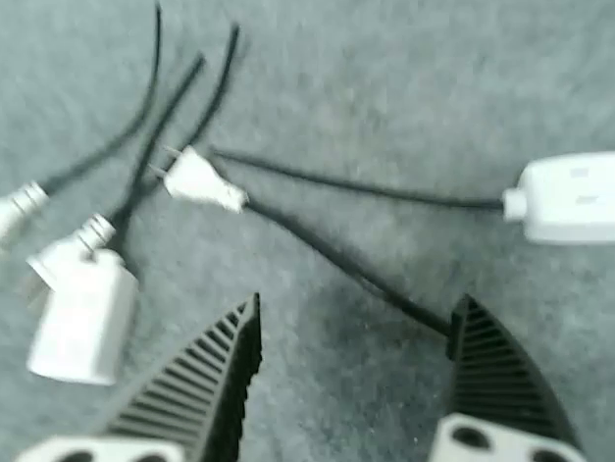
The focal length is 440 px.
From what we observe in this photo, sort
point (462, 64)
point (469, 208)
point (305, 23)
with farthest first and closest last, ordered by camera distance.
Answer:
1. point (305, 23)
2. point (462, 64)
3. point (469, 208)

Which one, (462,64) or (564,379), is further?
(462,64)

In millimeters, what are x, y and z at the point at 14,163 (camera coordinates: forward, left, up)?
(221, 147, 34)

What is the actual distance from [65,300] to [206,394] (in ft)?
0.367

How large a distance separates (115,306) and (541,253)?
0.527 ft

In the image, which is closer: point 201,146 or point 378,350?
point 378,350

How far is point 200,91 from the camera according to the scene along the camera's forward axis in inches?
8.46

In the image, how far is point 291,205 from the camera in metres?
0.183

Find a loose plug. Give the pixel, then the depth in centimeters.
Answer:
(202, 181), 19.0 centimeters

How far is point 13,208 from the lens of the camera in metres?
0.206

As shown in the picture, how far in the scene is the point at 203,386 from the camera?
0.296 feet

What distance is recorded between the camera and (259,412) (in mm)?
157

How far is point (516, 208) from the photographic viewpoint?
0.158 metres

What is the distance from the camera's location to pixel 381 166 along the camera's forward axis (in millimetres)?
182

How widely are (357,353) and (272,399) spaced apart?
0.035m

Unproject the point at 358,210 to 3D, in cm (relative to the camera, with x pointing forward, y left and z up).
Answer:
(17.7, -2.0, 0.8)

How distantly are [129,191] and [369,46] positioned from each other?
0.127 meters

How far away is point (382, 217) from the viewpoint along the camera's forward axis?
17.4 centimetres
